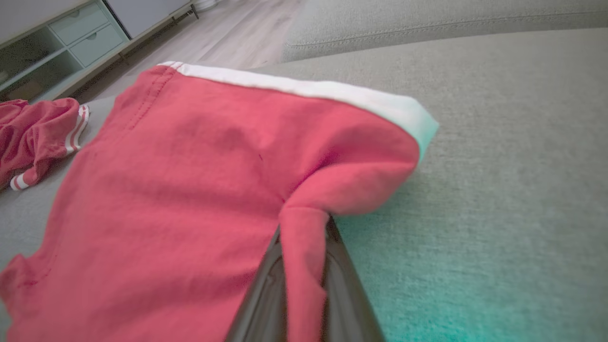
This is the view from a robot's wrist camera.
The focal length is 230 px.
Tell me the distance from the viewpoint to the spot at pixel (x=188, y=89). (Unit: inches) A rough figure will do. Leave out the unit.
5
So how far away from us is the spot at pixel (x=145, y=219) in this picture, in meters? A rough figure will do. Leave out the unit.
0.09
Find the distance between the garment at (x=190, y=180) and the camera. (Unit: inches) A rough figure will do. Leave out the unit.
4
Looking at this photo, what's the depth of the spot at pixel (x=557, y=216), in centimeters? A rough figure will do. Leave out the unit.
9
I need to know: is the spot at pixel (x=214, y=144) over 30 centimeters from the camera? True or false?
False
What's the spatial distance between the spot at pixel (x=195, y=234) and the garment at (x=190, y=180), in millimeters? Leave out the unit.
25
